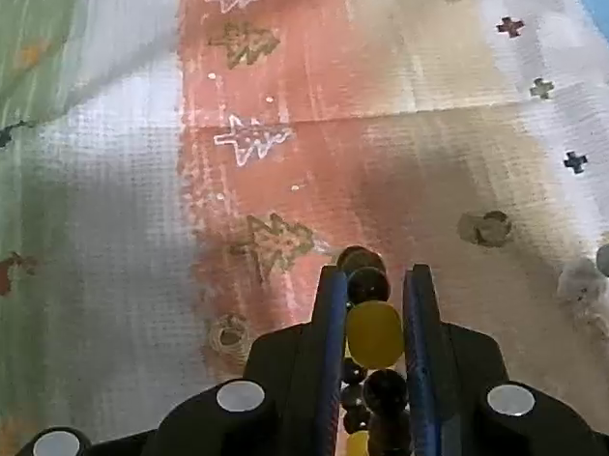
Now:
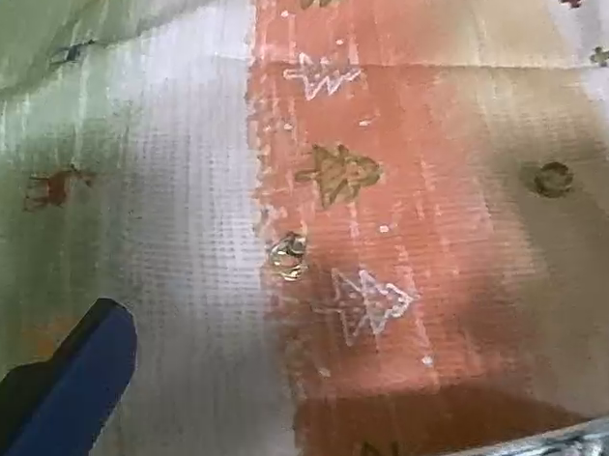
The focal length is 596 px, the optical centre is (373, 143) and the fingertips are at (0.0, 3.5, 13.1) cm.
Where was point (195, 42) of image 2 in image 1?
[124, 113]
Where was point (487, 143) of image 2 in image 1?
[424, 197]
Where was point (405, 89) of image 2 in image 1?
[338, 146]
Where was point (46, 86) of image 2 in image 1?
out of view
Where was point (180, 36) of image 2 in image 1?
[108, 108]
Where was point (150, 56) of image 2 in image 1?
[80, 133]
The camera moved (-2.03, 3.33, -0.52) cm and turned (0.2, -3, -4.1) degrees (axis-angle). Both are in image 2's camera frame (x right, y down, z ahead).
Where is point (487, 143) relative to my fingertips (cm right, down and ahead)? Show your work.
Match in image 1: (424, 197)
Lens distortion: small
With the camera's turn undone = (424, 197) rotated by (-0.2, 3, 4.1) degrees = (451, 204)
Disparity in y = 204 - 143 = 61 px
Pixels from centre = 204 - 143 = 61 px
Depth = (focal length * move down - pixels from centre * move ahead) / disparity = (596 * 3.33 - 61 * (-0.52)) / 61 = (1984.68 - (-31.72)) / 61 = 2016.4 / 61 = 33.1 cm
Right of the camera = (x - centre x) * depth / focal length = (487 - 373) * 33.1 / 596 = 6.3 cm
Down from the camera = (y - centre y) * depth / focal length = (143 - 143) * 33.1 / 596 = 0.0 cm
From the fingertips = (right, down, depth) - fingertips = (6.3, 0.0, 33.1) - (0.0, 3.5, 13.1) = (6.3, -3.5, 20.0) cm
Between the fingers? no
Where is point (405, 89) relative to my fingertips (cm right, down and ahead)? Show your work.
Match in image 1: (338, 146)
Lens distortion: small
With the camera's turn undone = (338, 146) rotated by (-0.2, 3, 4.1) degrees = (369, 147)
Disparity in y = 147 - 89 = 58 px
Pixels from centre = 147 - 143 = 4 px
Depth = (focal length * move down - pixels from centre * move ahead) / disparity = (596 * 3.33 - 4 * (-0.52)) / 58 = (1984.68 - (-2.08)) / 58 = 1986.76 / 58 = 34.3 cm
Right of the camera = (x - centre x) * depth / focal length = (405 - 373) * 34.3 / 596 = 1.8 cm
Down from the camera = (y - centre y) * depth / focal length = (89 - 143) * 34.3 / 596 = -3.1 cm
From the fingertips = (right, down, depth) - fingertips = (1.8, -3.1, 34.3) - (0.0, 3.5, 13.1) = (1.8, -6.6, 21.2) cm
Between the fingers? no
